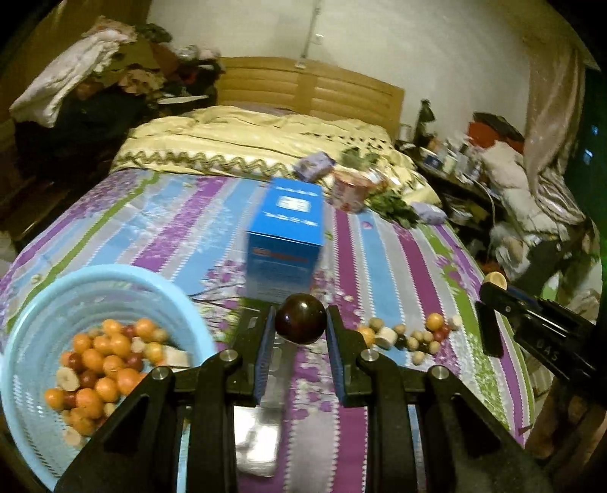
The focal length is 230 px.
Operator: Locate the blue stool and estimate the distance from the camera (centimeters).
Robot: I don't see the blue stool anywhere in the frame.
